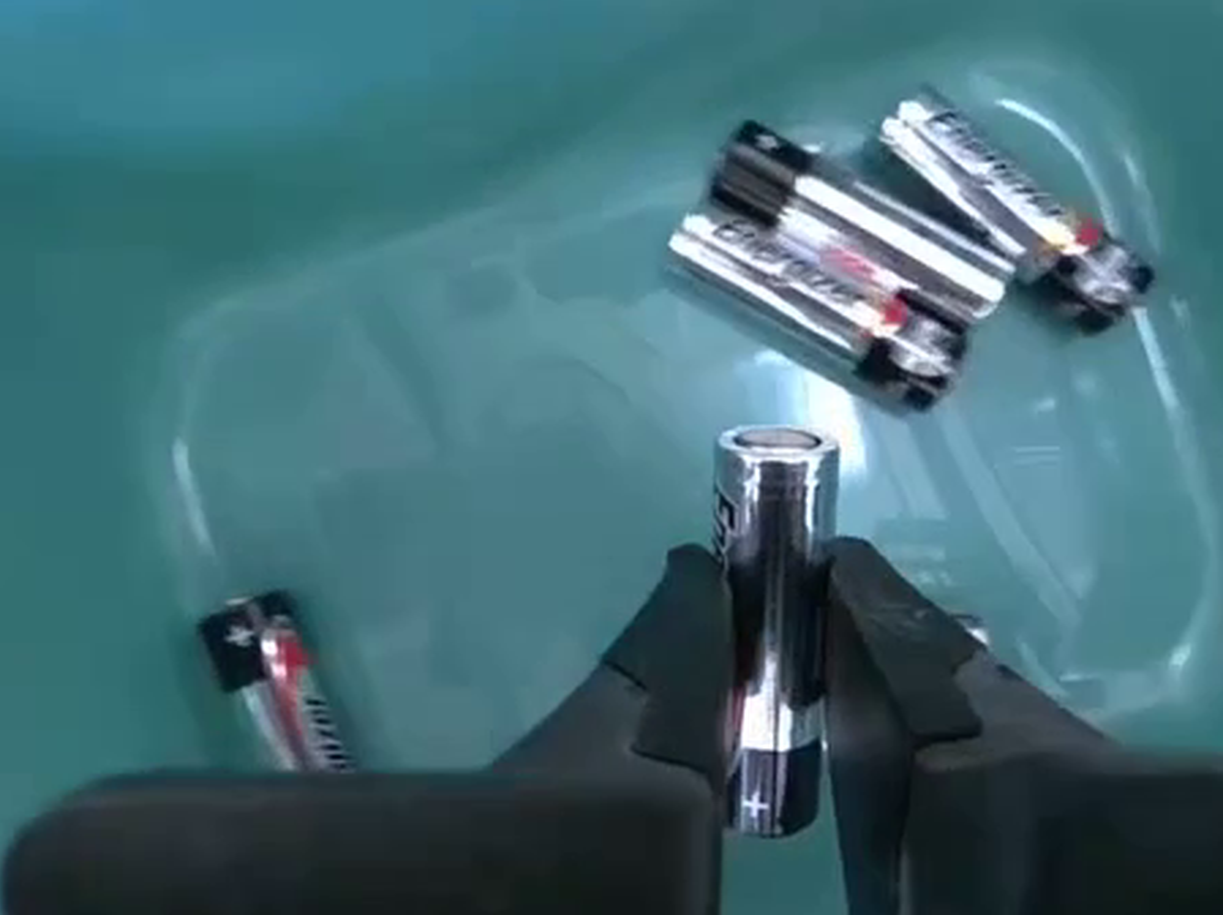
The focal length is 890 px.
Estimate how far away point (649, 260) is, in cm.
15.0
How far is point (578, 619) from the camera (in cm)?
14.9
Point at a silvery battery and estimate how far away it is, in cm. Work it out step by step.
Position in the image: (1077, 262)
Edges: (894, 112), (1128, 308)
Span in the image = √((1128 - 894)² + (308 - 112)²) = 305 px
Physical span ≈ 4.9 cm
Depth = focal length × physical span / span in the image = 890 × 4.9 / 305 = 14.3 cm
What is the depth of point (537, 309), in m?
0.151
